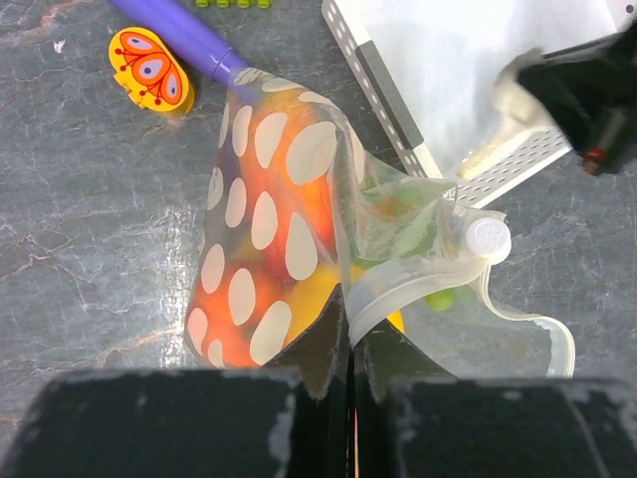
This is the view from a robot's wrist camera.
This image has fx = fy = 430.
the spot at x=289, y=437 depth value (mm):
35
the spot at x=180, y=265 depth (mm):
370
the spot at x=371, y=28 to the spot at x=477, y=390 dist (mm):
392
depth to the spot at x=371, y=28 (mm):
371
